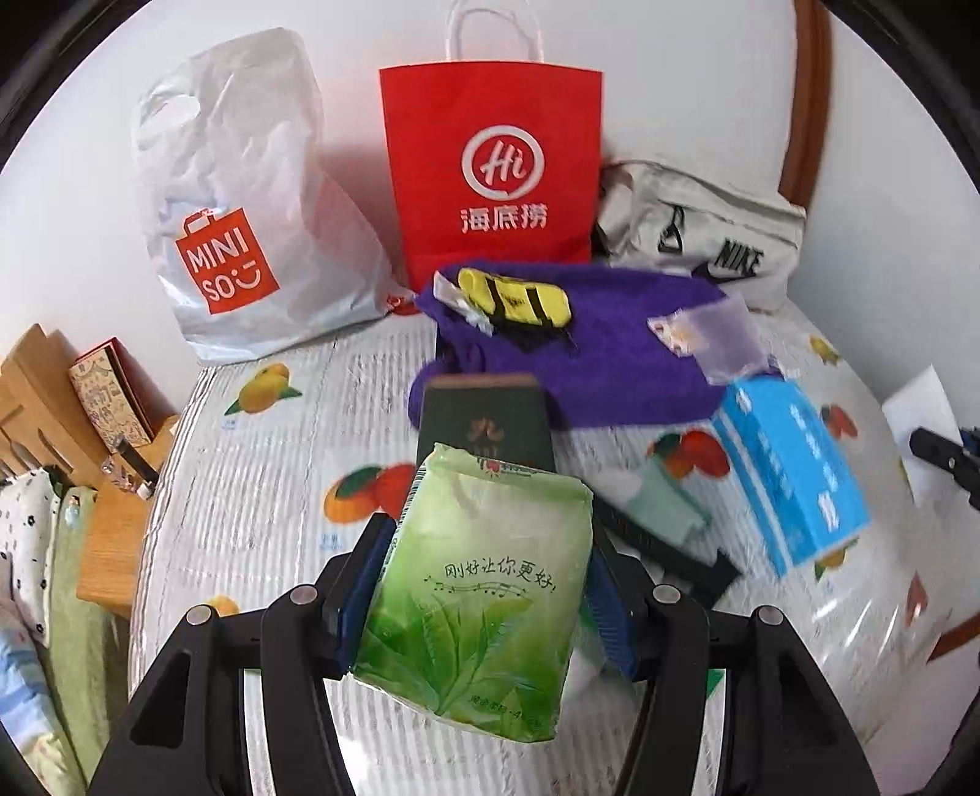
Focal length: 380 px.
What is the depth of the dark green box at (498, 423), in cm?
22.7
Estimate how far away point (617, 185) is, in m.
0.376
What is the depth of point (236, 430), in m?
0.298
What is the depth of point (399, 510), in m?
0.251
